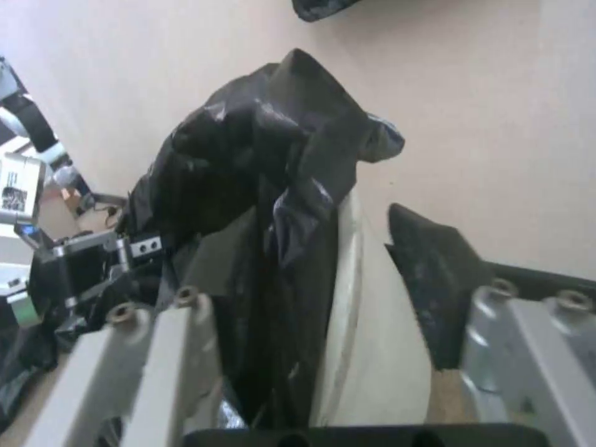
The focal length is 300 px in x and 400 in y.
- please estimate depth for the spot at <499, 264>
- 0.500 m
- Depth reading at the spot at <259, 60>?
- 0.552 m
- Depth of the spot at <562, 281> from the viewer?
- 0.453 m
